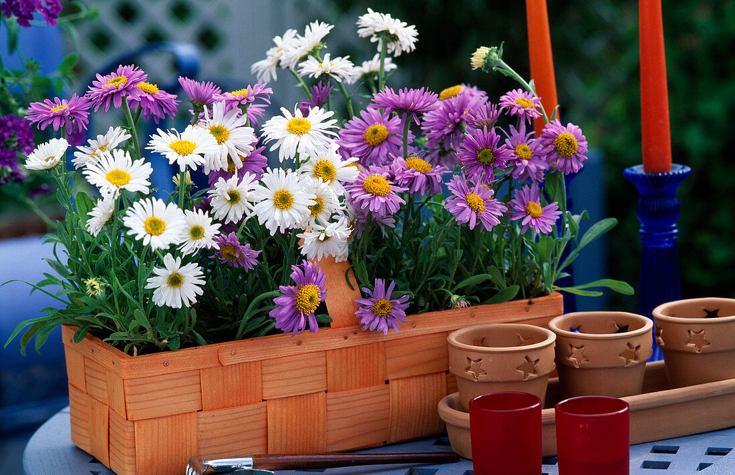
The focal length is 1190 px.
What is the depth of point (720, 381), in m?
0.769
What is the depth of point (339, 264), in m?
0.764
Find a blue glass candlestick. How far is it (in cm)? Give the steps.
Location: (658, 236)
Edges: (658, 174), (658, 359)
Apparent span = 359 - 174 = 185 px
Physical span: about 13.6 cm
Depth = focal length * physical span / apparent span = 1190 * 13.6 / 185 = 87.5 cm
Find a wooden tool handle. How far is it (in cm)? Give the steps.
Location: (347, 459)
Edges: (252, 462), (458, 457)
Apparent span = sqrt((458 - 252)^2 + (462 - 457)^2) = 206 px
Physical span: about 12.5 cm
Depth = focal length * physical span / apparent span = 1190 * 12.5 / 206 = 72.2 cm
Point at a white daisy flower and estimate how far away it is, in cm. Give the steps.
Location: (299, 131)
Edges: (263, 140), (336, 125)
Apparent span = sqrt((336 - 263)^2 + (140 - 125)^2) = 75 px
Physical span: about 4.6 cm
Depth = focal length * physical span / apparent span = 1190 * 4.6 / 75 = 73.0 cm
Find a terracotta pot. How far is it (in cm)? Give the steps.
Location: (500, 359)
Edges: (449, 363), (553, 355)
Apparent span = sqrt((553 - 449)^2 + (363 - 355)^2) = 104 px
Physical span: about 6.4 cm
Depth = focal length * physical span / apparent span = 1190 * 6.4 / 104 = 73.2 cm
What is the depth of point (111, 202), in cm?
68.0
